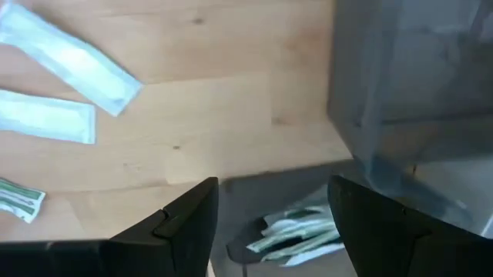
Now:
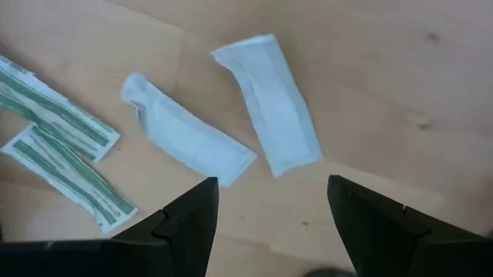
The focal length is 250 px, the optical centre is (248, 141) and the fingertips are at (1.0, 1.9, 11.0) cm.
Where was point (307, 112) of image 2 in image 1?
[97, 51]
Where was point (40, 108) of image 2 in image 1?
out of view
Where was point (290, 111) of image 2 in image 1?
[84, 55]
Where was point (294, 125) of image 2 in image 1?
[98, 66]
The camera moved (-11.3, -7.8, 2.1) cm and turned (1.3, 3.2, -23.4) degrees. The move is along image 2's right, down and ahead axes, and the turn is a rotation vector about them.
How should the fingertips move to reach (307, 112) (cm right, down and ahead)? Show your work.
Same point in image 1: (97, 51)
Lens distortion: small
Without the rotation = (97, 51) rotated by (-1.3, -3.2, 23.4) degrees = (128, -2)
Disparity in x = 128 - 307 = -179 px
Pixels from centre = 128 - 248 = -120 px
Depth = (focal length * move right - pixels from centre * move ahead) / disparity = (250 * (-11.3) - (-120) * 2.1) / (-179) = (-2825 - (-252)) / (-179) = -2573 / (-179) = 14.4 cm
Right of the camera = (x - centre x) * depth / focal length = (307 - 248) * 14.4 / 250 = 3.4 cm
Down from the camera = (y - centre y) * depth / focal length = (112 - 141) * 14.4 / 250 = -1.7 cm
Offset = (right, down, depth) - fingertips = (3.4, -1.7, 14.4) - (1.0, 1.9, 11.0) = (2.4, -3.6, 3.4) cm
If I closed now, would that point be between the fingertips? no
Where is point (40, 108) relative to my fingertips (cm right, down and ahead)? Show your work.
Same point in image 1: out of view, so can't triangulate
Depth: about 14.2 cm
Right of the camera: about -12.0 cm
Down from the camera: about -1.9 cm
Offset = (right, down, depth) - fingertips = (-12.0, -1.9, 14.2) - (1.0, 1.9, 11.0) = (-13.0, -3.8, 3.2) cm
If I closed now, would that point be between the fingertips? no
